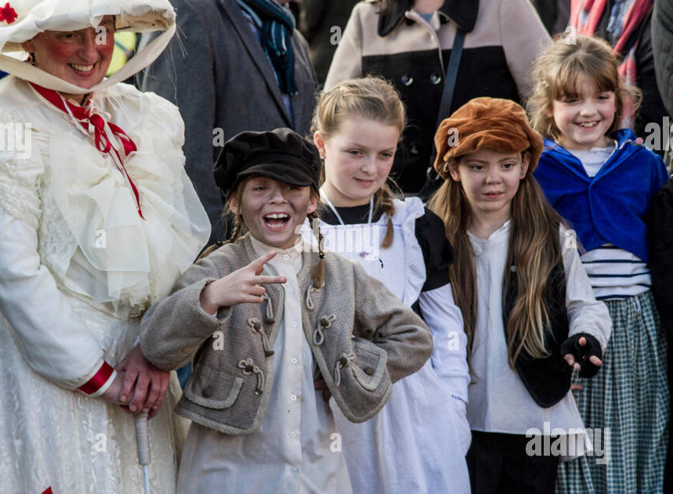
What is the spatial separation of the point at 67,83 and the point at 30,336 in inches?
26.0

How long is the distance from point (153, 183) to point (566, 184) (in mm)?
1327

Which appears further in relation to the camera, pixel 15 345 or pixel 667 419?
pixel 667 419

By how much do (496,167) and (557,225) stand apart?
10.4 inches

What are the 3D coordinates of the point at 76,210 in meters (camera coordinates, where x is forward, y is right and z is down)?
(2.88, -0.66, -0.09)

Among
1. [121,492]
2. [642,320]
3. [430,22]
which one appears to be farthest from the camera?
[430,22]

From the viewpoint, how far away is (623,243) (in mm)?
3513

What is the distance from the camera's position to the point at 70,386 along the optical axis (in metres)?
2.82

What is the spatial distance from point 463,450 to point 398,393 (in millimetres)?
248

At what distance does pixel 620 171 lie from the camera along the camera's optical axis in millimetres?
3578

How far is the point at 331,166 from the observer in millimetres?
3351

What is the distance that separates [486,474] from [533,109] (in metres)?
1.26

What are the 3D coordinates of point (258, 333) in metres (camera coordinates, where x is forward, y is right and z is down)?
(2.92, -0.20, 0.22)

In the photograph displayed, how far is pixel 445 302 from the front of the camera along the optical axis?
334cm

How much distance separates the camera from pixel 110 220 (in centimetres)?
287

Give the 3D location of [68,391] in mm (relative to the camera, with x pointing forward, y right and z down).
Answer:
(2870, -685, 371)

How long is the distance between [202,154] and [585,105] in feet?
4.18

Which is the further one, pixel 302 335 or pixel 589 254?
pixel 589 254

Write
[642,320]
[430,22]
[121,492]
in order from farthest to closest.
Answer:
1. [430,22]
2. [642,320]
3. [121,492]

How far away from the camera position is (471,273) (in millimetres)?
3450

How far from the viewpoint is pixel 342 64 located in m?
4.31

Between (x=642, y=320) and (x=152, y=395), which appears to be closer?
(x=152, y=395)

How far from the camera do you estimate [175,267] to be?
9.90 ft
